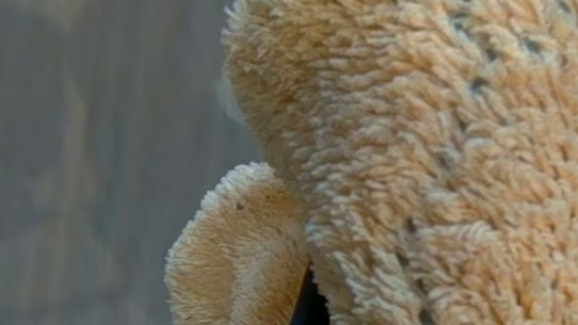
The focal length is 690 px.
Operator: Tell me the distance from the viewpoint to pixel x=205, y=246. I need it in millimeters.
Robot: About 144 millimeters.
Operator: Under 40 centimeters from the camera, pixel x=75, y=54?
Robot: Yes.
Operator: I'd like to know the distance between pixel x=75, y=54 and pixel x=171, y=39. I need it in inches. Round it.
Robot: About 1 inch.
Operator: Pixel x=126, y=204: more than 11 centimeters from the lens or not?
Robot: Yes.
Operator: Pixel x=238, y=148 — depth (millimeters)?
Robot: About 224 millimeters.
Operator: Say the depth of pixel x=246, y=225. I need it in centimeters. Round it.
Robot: About 13 centimeters.
